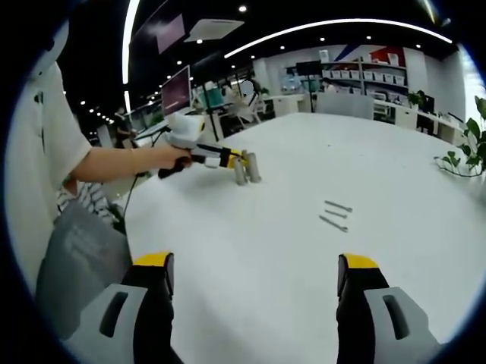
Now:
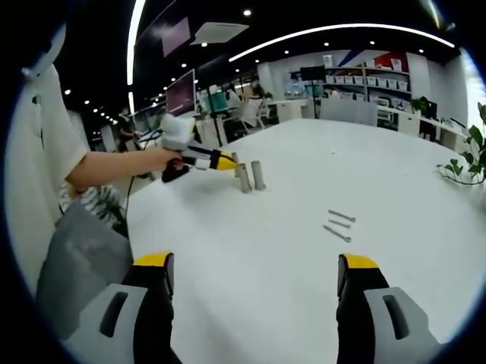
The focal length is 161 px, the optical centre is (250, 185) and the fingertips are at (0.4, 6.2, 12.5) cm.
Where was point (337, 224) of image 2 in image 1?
[334, 214]
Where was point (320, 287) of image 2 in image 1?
[319, 283]
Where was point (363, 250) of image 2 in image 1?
[361, 246]
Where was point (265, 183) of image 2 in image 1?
[260, 176]
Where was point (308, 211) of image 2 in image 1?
[304, 203]
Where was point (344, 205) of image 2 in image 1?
[340, 196]
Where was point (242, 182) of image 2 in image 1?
[237, 174]
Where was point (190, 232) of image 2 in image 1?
[189, 226]
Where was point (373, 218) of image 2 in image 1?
[370, 208]
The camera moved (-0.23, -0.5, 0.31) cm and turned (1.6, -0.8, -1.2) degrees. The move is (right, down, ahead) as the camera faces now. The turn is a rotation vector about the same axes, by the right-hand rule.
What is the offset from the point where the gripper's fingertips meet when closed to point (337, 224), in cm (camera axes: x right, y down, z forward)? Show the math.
Match in image 1: (334, 214)
Lens distortion: too large to triangulate
Depth by eye ≈ 23.0 cm
Right of the camera ≈ 14.2 cm
Down from the camera ≈ 6.4 cm
From the fingertips = (right, down, depth) - fingertips = (14.2, 6.4, 23.0) - (0.4, 6.2, 12.5) = (13.8, 0.2, 10.5) cm
Would closing now pinch that exact spot? no
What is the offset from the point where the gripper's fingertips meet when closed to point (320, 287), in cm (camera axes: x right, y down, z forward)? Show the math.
Match in image 1: (319, 283)
Lens distortion: too large to triangulate
Depth by eye ≈ 15.1 cm
Right of the camera ≈ 8.3 cm
Down from the camera ≈ 12.3 cm
From the fingertips = (right, down, depth) - fingertips = (8.3, 12.3, 15.1) - (0.4, 6.2, 12.5) = (7.9, 6.1, 2.6) cm
Would closing now pinch that exact spot? no
